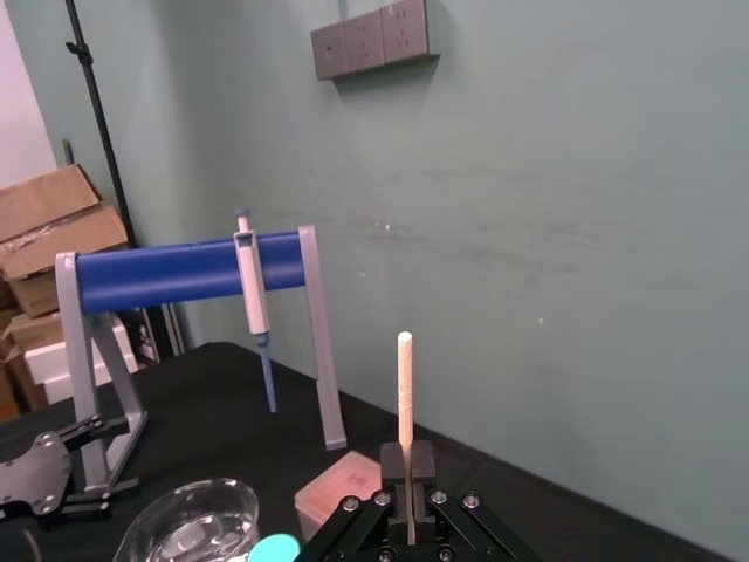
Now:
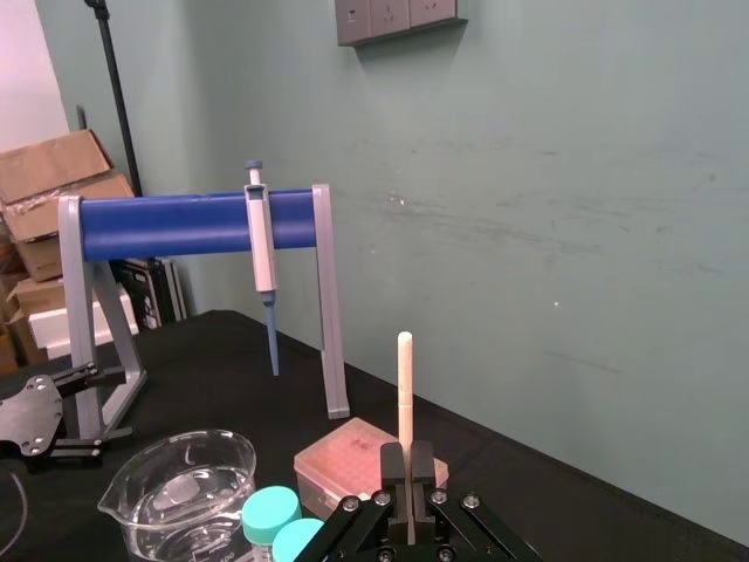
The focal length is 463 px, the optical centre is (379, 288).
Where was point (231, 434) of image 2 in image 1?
[234, 483]
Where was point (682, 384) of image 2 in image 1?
[665, 394]
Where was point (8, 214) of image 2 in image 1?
[1, 253]
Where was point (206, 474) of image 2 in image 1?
[211, 519]
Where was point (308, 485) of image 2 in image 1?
[309, 522]
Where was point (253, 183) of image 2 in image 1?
[241, 230]
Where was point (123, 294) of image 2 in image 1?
[118, 324]
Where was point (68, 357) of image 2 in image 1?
[70, 403]
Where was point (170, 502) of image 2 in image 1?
[178, 549]
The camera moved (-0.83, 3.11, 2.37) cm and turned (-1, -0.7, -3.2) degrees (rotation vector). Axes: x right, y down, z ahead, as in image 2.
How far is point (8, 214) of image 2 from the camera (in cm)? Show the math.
In image 1: (1, 253)
Lens distortion: small
Without the rotation = (1, 253) rotated by (1, 0.7, 3.2) degrees = (12, 225)
Shift in y = 225 - 214 = 11 px
Pixels from centre = 225 - 288 = -63 px
Depth = (focal length * move down - pixels from centre * move ahead) / shift = (463 * 3.11 - (-63) * 2.37) / 11 = (1439.93 - (-149.31)) / 11 = 1589.24 / 11 = 144.5 cm
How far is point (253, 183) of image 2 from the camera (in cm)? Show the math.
In image 1: (241, 230)
Lens distortion: small
Without the rotation = (241, 230) rotated by (1, 0.7, 3.2) degrees = (250, 215)
Shift in y = 215 - 183 = 32 px
Pixels from centre = 215 - 288 = -73 px
Depth = (focal length * move down - pixels from centre * move ahead) / shift = (463 * 3.11 - (-73) * 2.37) / 32 = (1439.93 - (-173.01)) / 32 = 1612.94 / 32 = 50.4 cm
